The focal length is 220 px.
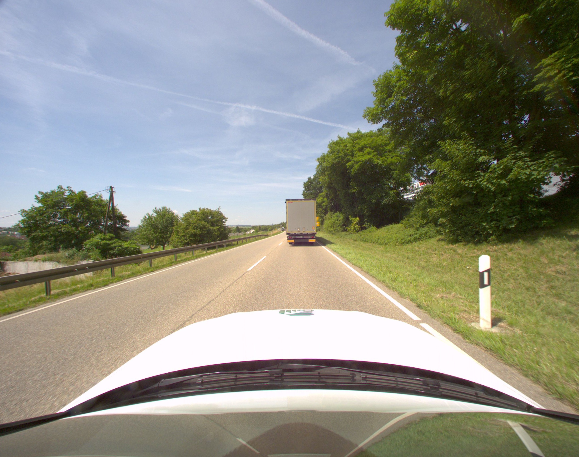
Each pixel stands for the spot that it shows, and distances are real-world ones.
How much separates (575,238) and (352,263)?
316 inches

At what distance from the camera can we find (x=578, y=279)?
551 cm

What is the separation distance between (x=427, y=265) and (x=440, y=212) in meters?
6.75

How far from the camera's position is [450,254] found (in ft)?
33.4

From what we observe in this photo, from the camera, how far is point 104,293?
586 cm

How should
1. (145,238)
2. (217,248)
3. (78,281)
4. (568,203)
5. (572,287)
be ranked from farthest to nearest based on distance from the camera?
(145,238), (217,248), (568,203), (78,281), (572,287)

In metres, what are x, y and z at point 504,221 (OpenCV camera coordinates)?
(9.14, -0.25, 9.39)

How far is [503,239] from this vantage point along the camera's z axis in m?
9.86

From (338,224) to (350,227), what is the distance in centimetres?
773

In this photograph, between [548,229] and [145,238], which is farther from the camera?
[145,238]

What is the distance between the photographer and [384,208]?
88.1ft

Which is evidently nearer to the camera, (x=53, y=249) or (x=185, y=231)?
(x=185, y=231)

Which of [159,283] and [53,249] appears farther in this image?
[53,249]

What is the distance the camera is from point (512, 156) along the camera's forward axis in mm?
8932

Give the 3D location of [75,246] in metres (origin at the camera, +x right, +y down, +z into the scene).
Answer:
(-23.24, 2.00, 23.14)

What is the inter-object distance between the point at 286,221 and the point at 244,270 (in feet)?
31.4

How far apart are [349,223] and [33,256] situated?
124 ft

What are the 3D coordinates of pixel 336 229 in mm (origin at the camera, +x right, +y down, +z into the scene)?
(7042, 450, 35889)

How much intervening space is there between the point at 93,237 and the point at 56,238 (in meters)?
3.90

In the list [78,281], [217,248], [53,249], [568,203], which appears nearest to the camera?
[78,281]

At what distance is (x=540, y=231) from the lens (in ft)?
30.7

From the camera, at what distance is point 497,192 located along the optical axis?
31.8ft

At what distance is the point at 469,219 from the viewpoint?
431 inches
